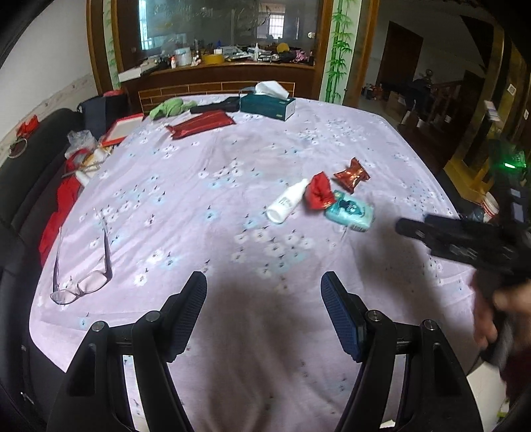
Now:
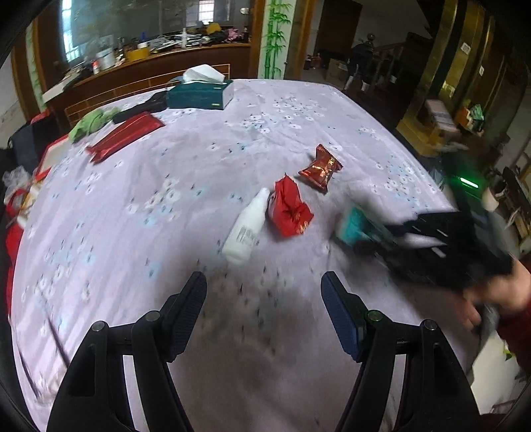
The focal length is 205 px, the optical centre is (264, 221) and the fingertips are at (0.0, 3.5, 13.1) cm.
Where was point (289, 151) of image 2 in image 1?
[331, 161]
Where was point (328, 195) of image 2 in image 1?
[353, 195]
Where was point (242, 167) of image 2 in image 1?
[292, 164]
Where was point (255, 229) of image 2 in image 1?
[293, 201]
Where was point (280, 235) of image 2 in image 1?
[310, 210]
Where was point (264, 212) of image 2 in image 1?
[301, 193]
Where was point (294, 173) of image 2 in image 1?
[330, 176]
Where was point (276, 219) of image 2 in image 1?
[309, 196]
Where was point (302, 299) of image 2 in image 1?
[316, 258]
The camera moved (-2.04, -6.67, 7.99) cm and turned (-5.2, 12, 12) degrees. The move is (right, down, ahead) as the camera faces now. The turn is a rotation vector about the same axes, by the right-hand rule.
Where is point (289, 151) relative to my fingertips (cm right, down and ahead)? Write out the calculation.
In image 1: (331, 161)
Lens distortion: too large to triangulate
Depth by eye ≈ 33.7 cm
Right of the camera ≈ 4.4 cm
Down from the camera ≈ -12.1 cm
From the fingertips = (right, down, depth) − fingertips = (4.4, -12.1, 33.7) − (0.0, 3.5, 13.1) = (4.4, -15.6, 20.6) cm
If I closed now, would that point be between the fingertips? no
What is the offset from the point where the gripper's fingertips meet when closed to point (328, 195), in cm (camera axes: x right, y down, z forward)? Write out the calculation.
In image 1: (353, 195)
Lens distortion: too large to triangulate
Depth by eye ≈ 28.5 cm
Right of the camera ≈ 9.2 cm
Down from the camera ≈ -3.7 cm
From the fingertips = (right, down, depth) − fingertips = (9.2, -3.7, 28.5) − (0.0, 3.5, 13.1) = (9.2, -7.2, 15.4) cm
If I closed now, would that point be between the fingertips? no
